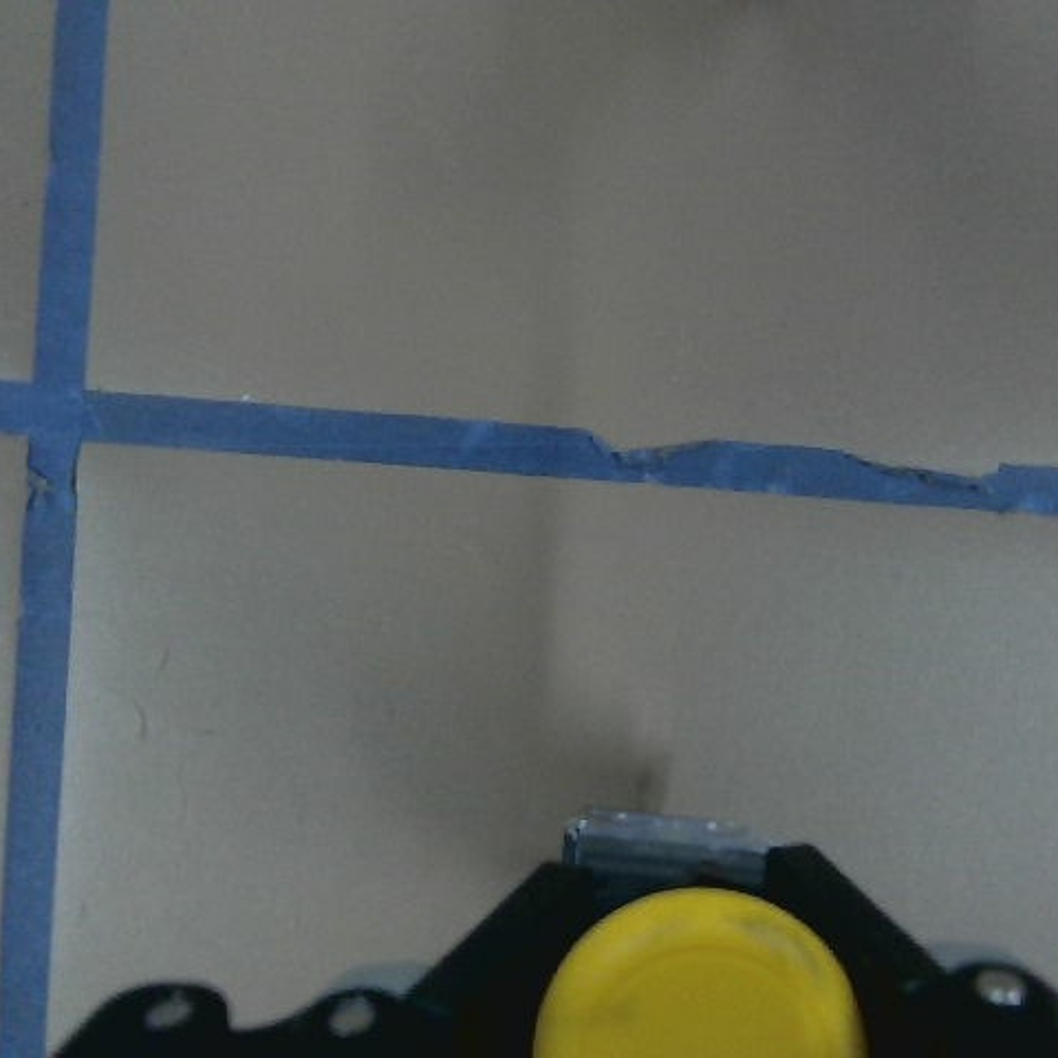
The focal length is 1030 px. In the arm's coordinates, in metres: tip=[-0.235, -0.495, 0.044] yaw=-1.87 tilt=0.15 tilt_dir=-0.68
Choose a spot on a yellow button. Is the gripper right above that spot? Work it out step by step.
Yellow button: pixel (702, 975)
Going straight down, the gripper lands at: (672, 898)
Error right in the image ~ -0.001 m
Error up in the image ~ 0.005 m (as if seen from straight overhead; perspective puts the point's pixel below the landing spot)
Image right, in the arm's axes = (cos(yaw), sin(yaw)) = (cos(-1.87), sin(-1.87)) = (-0.295, -0.956)
Image up, in the arm's axes = (-sin(yaw), cos(yaw)) = (0.956, -0.295)
Move = error right * image right + error up * image up = -0.001 * (-0.295, -0.956) + 0.005 * (0.956, -0.295) = (0.005, -0.001) m
Target = tip + move = (-0.235, -0.495) + (0.005, -0.001) = (-0.230, -0.496) m
Distance to move = sqrt(0.005**2 + (-0.001)**2) = 0.005 m
Lined up (within 0.02 m)? 0.005 < 0.02, so yes
